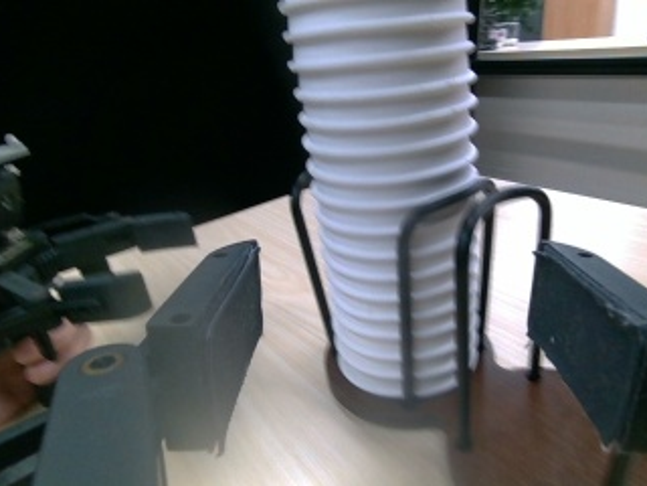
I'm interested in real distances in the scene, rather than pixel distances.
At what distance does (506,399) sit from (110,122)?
0.993 meters

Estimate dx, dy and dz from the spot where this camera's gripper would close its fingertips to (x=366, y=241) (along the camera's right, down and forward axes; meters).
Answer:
(0.004, -0.007, 0.098)

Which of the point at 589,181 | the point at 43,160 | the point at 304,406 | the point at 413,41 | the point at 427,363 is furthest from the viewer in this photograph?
the point at 589,181

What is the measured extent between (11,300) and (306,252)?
149 mm

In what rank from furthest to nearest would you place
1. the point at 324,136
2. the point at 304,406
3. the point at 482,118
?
1. the point at 482,118
2. the point at 304,406
3. the point at 324,136

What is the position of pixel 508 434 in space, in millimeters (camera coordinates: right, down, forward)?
(93, 96, 213)

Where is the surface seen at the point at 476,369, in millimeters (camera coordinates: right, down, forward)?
(91, 75, 256)

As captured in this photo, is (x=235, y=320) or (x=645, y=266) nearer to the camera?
(x=235, y=320)

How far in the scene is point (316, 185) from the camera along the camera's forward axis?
8.90 inches

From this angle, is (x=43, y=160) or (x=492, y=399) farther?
(x=43, y=160)

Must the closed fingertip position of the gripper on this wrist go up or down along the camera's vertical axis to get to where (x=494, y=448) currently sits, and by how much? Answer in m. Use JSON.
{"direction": "down", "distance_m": 0.094}

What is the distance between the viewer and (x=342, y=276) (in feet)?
0.759

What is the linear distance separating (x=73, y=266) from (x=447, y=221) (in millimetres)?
233

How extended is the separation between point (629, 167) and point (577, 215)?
1095mm

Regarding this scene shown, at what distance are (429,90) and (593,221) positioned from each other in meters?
0.354

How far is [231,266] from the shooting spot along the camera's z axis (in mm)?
93

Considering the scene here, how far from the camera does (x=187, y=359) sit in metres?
0.071

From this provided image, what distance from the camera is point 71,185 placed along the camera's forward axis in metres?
0.954

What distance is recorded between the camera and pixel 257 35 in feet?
3.851

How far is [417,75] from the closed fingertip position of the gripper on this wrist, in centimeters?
10.1

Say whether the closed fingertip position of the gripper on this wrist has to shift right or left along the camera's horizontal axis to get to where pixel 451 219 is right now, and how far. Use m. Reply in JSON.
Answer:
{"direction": "right", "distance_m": 0.043}

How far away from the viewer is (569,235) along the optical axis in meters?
0.418

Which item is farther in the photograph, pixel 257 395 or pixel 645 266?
pixel 645 266

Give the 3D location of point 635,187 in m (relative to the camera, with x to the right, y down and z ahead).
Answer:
(0.975, -0.174, 1.292)

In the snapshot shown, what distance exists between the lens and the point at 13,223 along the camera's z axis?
11.07 inches

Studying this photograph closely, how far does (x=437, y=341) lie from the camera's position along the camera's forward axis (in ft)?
0.753
